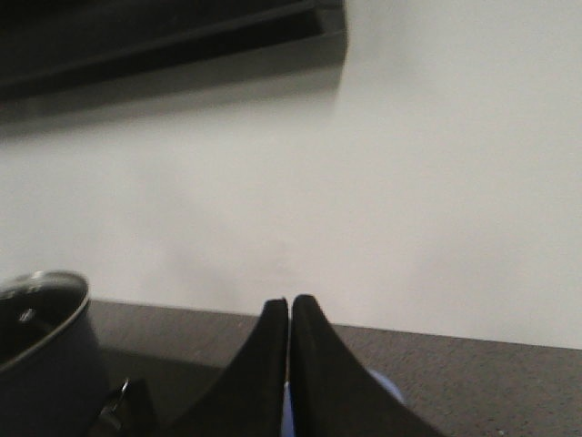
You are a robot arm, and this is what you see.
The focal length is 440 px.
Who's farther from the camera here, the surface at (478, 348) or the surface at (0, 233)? The surface at (0, 233)
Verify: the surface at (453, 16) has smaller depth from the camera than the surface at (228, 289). Yes
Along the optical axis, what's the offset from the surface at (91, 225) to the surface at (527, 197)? -26.8 cm
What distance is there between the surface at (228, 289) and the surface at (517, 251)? 34.7 cm
